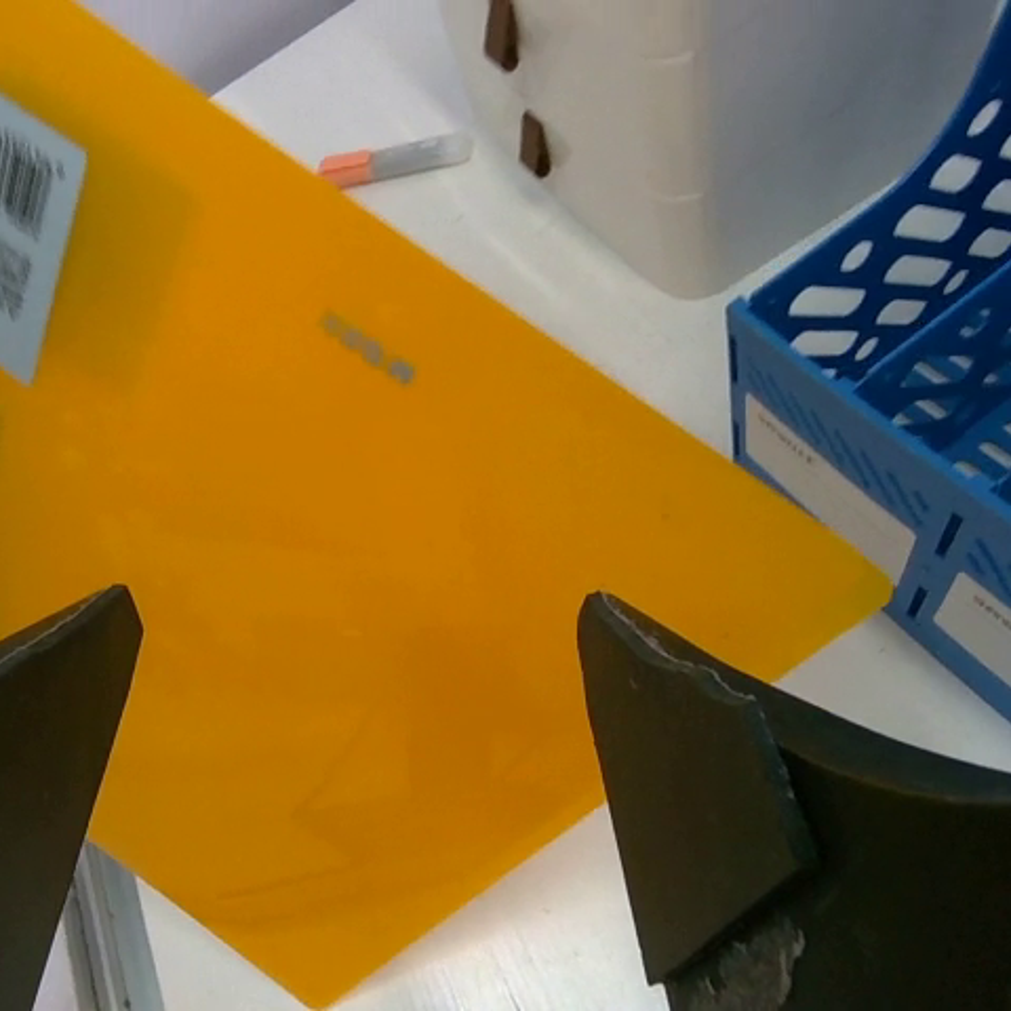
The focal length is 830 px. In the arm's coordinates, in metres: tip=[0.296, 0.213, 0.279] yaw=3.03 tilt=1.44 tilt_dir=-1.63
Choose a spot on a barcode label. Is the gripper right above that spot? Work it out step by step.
Barcode label: at (5, 177)
Where the gripper would land: (572, 847)
Offset right in the picture ~ -0.080 m
Offset up in the picture ~ 0.107 m
Picture right, in the arm's axes = (cos(yaw), sin(yaw)) = (cos(3.03), sin(3.03)) = (-0.994, 0.111)
Picture up, in the arm's axes = (-sin(yaw), cos(yaw)) = (-0.111, -0.994)
Move = offset right * picture right + offset up * picture up = -0.080 * (-0.994, 0.111) + 0.107 * (-0.111, -0.994) = (0.068, -0.115) m
New position = tip + move = (0.296, 0.213) + (0.068, -0.115) = (0.364, 0.098) m
Distance to move = sqrt(0.068**2 + (-0.115)**2) = 0.134 m
Lined up (within 0.02 m)? 0.134 >= 0.02, so no
